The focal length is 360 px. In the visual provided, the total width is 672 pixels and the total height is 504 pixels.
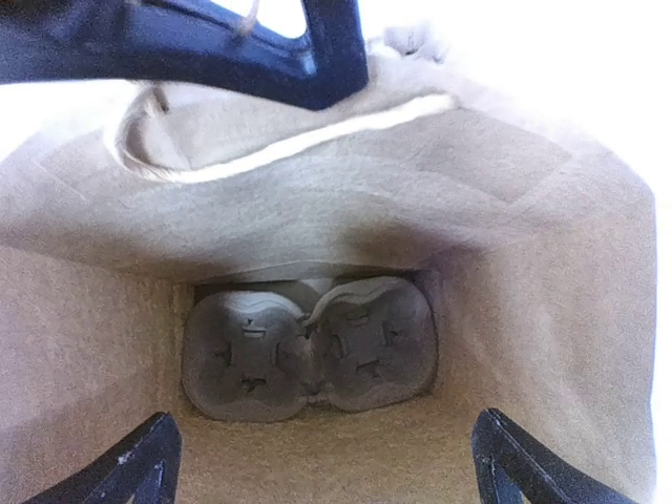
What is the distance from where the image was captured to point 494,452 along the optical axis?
0.262 feet

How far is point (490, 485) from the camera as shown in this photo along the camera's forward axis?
0.079m

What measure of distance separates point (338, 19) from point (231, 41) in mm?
21

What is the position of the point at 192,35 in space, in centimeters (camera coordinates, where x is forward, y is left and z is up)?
(5.3, 2.4, 3.9)

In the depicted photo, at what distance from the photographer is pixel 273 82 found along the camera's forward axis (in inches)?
2.62

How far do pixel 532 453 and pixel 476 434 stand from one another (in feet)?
0.096

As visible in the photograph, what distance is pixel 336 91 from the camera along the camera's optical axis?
0.074 meters

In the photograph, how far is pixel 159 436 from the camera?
8.2 cm

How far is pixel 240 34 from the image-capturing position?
0.061 meters

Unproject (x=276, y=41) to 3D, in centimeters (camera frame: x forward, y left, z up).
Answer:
(6.7, 1.1, 4.5)

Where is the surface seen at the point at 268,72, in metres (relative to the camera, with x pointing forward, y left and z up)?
(0.064, 0.012, 0.035)

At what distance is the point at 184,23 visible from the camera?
0.053 metres

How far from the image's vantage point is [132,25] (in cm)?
4.5

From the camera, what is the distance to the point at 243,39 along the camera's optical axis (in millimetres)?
61
